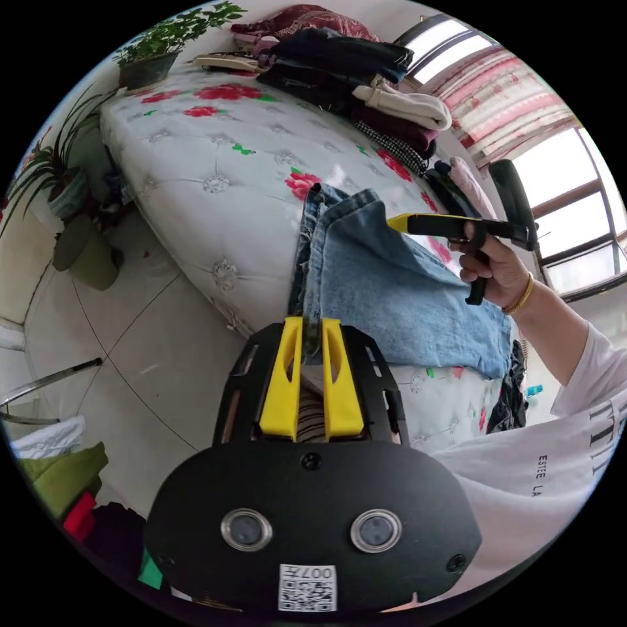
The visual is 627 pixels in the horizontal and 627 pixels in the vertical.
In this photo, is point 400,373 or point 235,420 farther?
point 400,373

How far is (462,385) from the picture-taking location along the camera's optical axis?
30.7 cm

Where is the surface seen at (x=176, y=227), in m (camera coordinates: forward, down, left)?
(0.166, -0.108, 0.166)

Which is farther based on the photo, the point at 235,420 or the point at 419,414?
the point at 419,414

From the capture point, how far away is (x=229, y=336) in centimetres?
82.8

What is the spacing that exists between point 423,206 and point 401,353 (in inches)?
16.84

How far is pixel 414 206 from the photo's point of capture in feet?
1.211

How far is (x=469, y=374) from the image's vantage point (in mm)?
329

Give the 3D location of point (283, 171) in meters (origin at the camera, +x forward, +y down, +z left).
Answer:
(0.216, -0.214, 0.047)

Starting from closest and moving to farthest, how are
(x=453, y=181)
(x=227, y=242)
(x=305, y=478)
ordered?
(x=305, y=478) < (x=227, y=242) < (x=453, y=181)

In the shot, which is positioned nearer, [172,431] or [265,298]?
[265,298]

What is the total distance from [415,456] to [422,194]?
63.2 centimetres

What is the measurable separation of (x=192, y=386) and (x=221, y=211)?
0.848m

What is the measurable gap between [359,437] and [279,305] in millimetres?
147

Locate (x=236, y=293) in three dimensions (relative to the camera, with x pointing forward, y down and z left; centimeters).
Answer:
(18.1, -2.6, 8.2)

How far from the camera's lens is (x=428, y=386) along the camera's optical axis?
0.250 metres

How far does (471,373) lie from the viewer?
33.6cm

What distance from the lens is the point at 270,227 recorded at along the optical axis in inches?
7.35

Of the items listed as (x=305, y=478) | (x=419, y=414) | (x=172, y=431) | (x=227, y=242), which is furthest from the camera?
(x=172, y=431)

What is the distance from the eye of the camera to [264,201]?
0.189m

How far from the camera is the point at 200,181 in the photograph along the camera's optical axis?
158mm

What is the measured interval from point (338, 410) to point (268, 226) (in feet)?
0.632

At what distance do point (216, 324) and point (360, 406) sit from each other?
89.0cm
